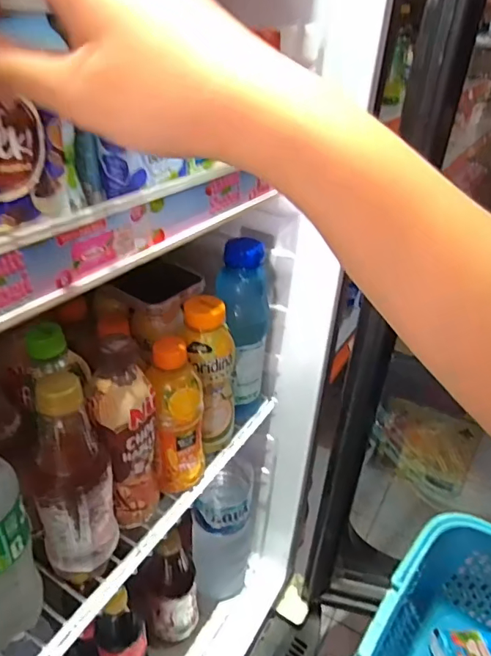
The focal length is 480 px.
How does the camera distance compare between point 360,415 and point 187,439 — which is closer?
point 187,439

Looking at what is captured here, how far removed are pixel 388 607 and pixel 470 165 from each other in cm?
205.4

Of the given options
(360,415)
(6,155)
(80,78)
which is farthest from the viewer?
(360,415)

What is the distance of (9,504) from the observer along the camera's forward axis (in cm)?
30.3

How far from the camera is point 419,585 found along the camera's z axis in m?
0.705

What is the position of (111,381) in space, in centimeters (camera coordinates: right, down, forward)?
(-10.6, 4.2, 37.5)

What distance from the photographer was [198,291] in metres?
0.468

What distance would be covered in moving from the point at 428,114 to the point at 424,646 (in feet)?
2.319

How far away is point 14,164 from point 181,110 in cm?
12.1

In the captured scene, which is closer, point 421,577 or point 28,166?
point 28,166

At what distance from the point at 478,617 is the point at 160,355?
0.636 m

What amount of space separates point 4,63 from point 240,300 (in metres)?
0.342

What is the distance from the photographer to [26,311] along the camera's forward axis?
0.233 meters

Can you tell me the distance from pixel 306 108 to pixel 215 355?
31.3cm

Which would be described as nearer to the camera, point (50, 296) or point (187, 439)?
point (50, 296)

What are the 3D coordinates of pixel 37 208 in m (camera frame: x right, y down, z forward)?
(-0.110, -0.063, 0.252)

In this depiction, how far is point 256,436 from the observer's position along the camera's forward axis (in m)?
0.666

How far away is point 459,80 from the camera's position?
36.6 cm

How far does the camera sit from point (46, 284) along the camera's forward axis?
23.9 cm

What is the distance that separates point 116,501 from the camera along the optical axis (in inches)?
16.87

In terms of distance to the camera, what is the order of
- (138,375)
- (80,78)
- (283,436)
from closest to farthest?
(80,78) → (138,375) → (283,436)

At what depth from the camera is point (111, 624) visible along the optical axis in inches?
22.40

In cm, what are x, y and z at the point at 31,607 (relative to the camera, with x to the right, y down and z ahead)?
(-16.4, 21.5, 36.6)
